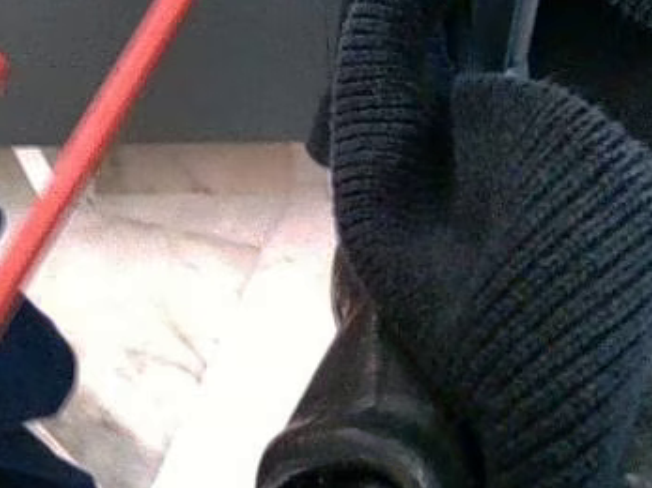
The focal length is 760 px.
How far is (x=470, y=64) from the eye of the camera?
73mm

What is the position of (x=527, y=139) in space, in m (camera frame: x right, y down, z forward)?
(0.016, -0.008, 0.060)

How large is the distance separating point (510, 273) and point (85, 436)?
900 millimetres

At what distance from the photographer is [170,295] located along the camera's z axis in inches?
39.46

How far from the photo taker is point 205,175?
113.3 centimetres

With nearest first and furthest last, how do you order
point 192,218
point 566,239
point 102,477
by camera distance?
point 566,239 < point 102,477 < point 192,218

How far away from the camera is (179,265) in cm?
103.3

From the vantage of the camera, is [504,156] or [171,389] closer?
[504,156]

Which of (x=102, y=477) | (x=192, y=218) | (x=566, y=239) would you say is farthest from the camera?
(x=192, y=218)

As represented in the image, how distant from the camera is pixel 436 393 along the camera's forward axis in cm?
6.1

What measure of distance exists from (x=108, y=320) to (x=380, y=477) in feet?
3.185

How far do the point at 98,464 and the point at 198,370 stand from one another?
0.150 metres

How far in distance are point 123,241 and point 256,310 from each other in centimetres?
22.6

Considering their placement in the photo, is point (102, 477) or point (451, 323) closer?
point (451, 323)

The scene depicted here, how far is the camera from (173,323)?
975 mm

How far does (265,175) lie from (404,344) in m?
1.074

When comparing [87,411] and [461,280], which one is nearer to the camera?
[461,280]

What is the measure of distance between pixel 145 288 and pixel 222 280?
100mm

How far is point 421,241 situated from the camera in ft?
0.221

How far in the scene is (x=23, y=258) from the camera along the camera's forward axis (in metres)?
0.211

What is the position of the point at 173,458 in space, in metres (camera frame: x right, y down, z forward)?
(-0.168, 0.239, 0.865)

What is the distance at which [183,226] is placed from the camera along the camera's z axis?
3.531 ft

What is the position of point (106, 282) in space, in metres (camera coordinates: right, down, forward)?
(-0.288, 0.051, 1.021)
